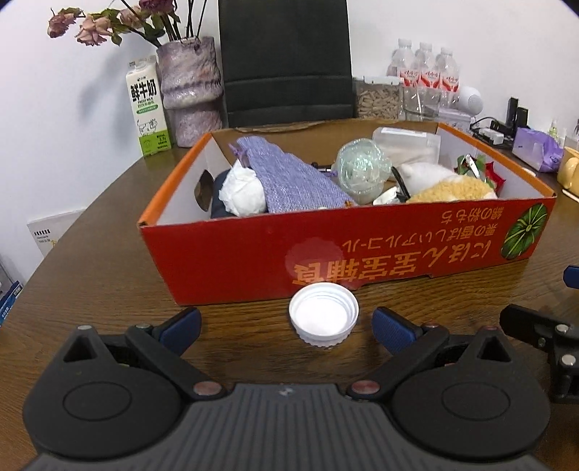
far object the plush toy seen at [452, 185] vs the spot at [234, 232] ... The plush toy seen at [452, 185].
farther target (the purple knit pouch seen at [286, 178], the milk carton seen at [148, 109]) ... The milk carton.
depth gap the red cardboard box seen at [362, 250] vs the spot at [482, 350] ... 89 mm.
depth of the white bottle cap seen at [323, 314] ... 156 mm.
